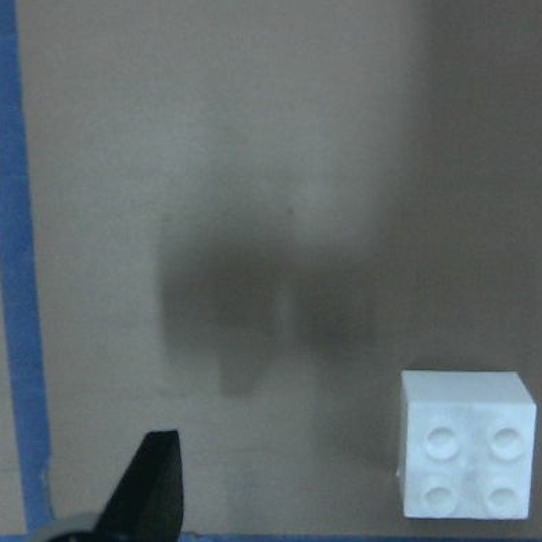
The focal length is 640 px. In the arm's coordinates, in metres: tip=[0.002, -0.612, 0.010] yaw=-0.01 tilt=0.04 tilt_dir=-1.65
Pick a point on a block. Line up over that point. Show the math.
Block: pixel (467, 463)
Going straight down, the gripper lands at: (367, 405)
Gap right in the image ≈ 0.024 m
Gap up in the image ≈ -0.005 m
Image right, in the arm's axes = (cos(yaw), sin(yaw)) = (cos(-0.01), sin(-0.01)) = (1.000, -0.010)
Image up, in the arm's axes = (-sin(yaw), cos(yaw)) = (0.010, 1.000)
Move = gap right × image right + gap up × image up = 0.024 × (1.000, -0.010) + (-0.005) × (0.010, 1.000) = (0.024, -0.005) m
Goal = tip + move = (0.002, -0.612) + (0.024, -0.005) = (0.026, -0.617) m
Distance to move = √(0.024² + (-0.005)²) = 0.025 m
Lined up before moving (within 0.02 m)? 0.025 ≥ 0.02, so no
